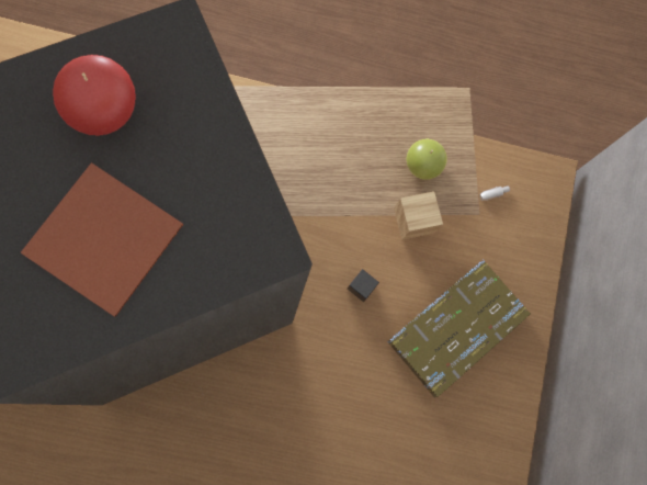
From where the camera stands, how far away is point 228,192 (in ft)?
2.231

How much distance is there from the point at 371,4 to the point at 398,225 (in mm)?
1235

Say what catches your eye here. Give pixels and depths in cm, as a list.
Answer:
- cube (363, 285): 109.0 cm
- box (458, 328): 109.6 cm
- tile (102, 239): 65.6 cm
- block (418, 215): 109.5 cm

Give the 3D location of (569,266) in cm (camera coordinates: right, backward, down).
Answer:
(40.4, -118.9, 3.9)

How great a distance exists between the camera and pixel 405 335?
1.087 m

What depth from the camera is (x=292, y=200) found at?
114.5 cm

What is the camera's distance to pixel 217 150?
68.8 cm

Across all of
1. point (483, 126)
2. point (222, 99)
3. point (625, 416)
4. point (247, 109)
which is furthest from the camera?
point (483, 126)

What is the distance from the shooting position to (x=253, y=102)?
3.862 ft

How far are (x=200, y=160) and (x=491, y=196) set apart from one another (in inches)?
24.08

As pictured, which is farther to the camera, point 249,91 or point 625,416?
point 249,91

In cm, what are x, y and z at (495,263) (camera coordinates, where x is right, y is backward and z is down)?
(27.2, -114.9, 3.4)

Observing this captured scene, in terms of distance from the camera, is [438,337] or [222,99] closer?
[222,99]

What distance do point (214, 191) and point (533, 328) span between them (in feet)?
2.131

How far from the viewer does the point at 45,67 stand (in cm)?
69.3

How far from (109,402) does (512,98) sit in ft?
5.067

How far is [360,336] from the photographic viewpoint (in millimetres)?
1106

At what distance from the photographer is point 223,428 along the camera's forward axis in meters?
1.060
